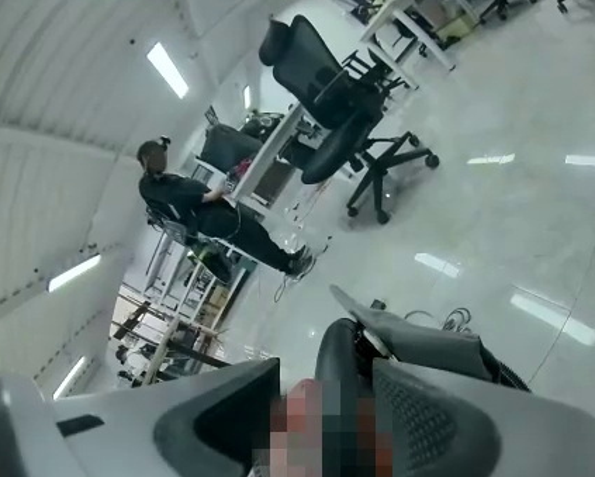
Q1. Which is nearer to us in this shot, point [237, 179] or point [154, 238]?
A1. point [237, 179]

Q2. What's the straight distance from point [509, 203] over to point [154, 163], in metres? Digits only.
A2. 1.84

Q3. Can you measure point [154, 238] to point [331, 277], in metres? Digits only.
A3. 4.84

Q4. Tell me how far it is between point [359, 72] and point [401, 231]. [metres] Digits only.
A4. 2.49

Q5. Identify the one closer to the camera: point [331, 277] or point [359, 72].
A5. point [331, 277]

